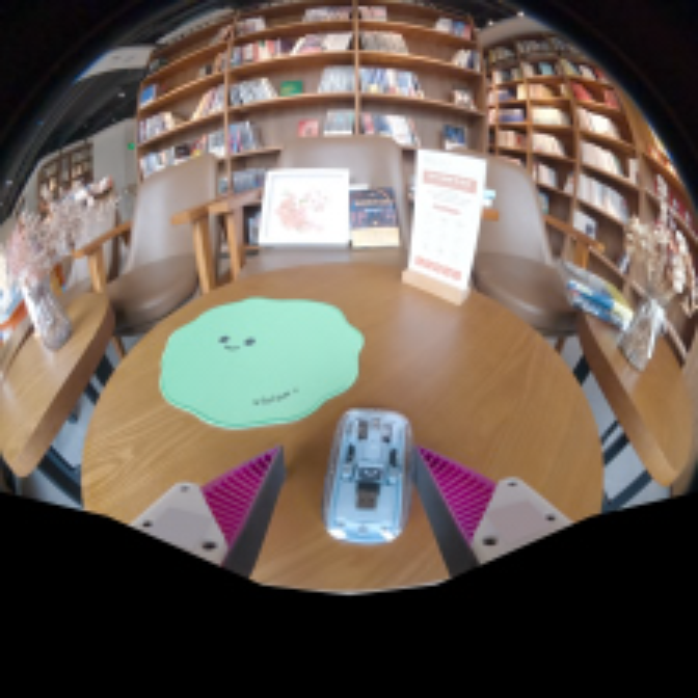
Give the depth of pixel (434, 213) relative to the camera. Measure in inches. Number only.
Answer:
13.6
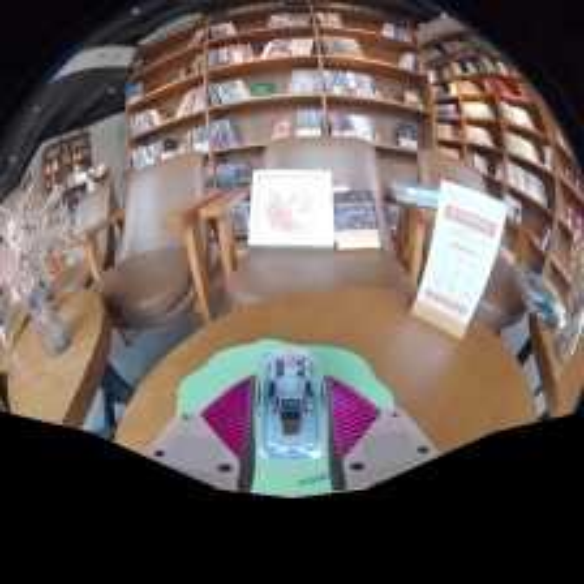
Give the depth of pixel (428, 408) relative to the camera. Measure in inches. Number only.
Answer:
8.2
